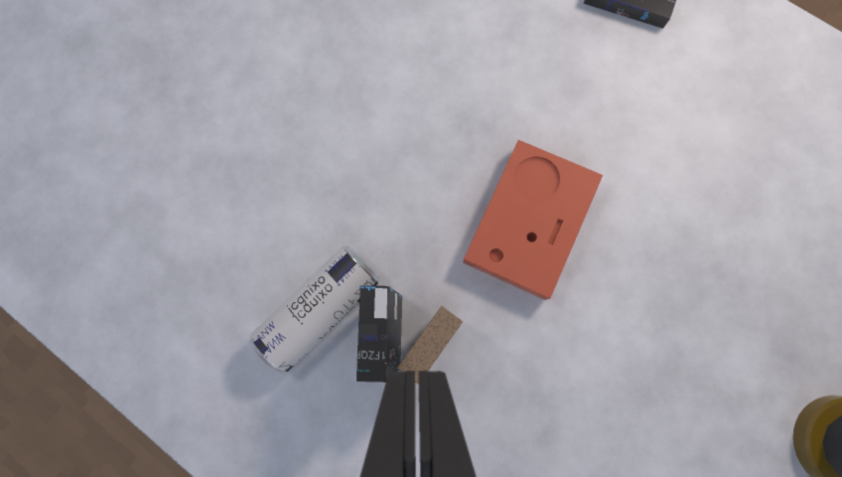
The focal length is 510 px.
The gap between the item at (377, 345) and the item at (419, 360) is 5 mm.
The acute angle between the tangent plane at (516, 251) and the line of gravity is 90°.
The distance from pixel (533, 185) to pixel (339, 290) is 224 mm.
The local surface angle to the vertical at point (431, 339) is 90°.
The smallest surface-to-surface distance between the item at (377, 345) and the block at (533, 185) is 73 mm.
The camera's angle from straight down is 10°.
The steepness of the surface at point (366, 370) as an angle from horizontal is 0°.
